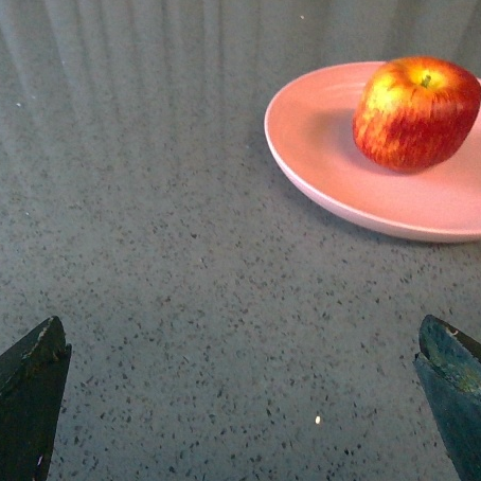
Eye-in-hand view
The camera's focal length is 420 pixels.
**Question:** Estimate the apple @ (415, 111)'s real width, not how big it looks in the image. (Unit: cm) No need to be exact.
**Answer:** Just about 7 cm.

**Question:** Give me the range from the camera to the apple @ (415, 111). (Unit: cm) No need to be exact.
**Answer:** The depth is 25 cm.

